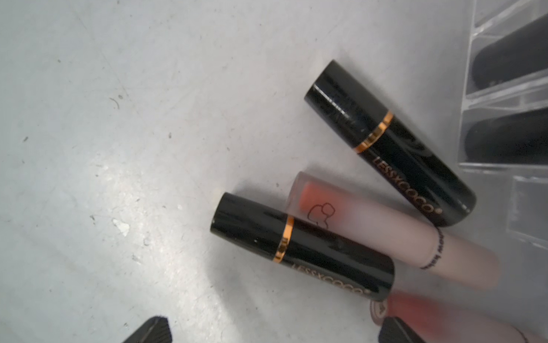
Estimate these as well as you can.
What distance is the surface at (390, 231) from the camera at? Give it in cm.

10 centimeters

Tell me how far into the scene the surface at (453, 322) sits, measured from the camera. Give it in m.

0.10 meters

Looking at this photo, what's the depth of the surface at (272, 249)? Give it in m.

0.10 meters

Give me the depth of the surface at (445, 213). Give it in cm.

10 centimeters

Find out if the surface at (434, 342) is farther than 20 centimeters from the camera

no

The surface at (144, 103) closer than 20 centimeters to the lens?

yes

